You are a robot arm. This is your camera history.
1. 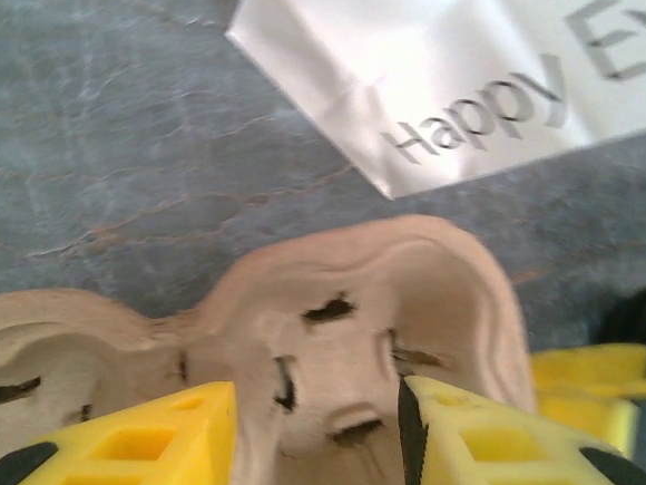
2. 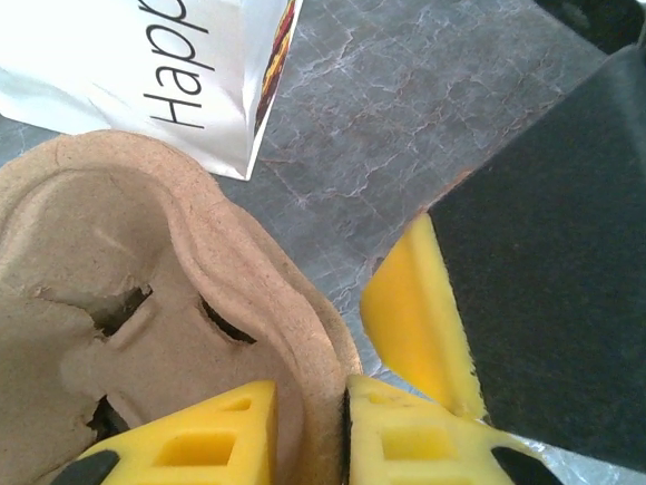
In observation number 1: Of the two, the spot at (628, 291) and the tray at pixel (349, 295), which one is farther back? spot at (628, 291)
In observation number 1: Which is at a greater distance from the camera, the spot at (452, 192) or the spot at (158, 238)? spot at (452, 192)
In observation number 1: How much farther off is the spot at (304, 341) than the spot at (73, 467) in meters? 0.101
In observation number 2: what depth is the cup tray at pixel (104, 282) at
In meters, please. 0.115
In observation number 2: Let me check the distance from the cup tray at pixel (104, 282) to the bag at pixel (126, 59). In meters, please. 0.067
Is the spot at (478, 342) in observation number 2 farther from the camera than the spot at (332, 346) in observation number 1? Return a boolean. False
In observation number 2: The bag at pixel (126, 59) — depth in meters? 0.129
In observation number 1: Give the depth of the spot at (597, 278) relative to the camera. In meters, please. 0.290
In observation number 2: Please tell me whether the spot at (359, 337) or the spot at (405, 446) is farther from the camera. spot at (359, 337)
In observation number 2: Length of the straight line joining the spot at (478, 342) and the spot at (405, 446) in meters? 0.020
